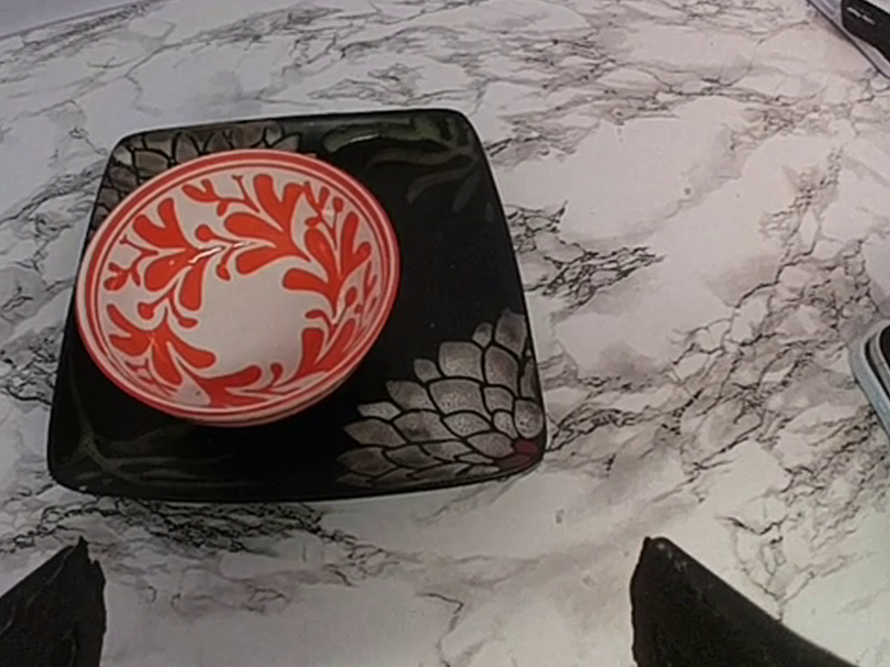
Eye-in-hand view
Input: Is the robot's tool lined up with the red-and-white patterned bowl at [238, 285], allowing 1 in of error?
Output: no
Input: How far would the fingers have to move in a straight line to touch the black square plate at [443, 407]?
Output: My estimate: 151 mm.
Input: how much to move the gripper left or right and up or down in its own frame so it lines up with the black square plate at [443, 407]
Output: Move the gripper 31 mm right and 66 mm down.
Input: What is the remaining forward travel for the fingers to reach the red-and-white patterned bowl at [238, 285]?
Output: 172 mm forward.
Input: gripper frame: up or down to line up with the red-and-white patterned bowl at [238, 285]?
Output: The gripper should go down.
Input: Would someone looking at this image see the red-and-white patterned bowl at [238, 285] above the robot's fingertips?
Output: Yes.
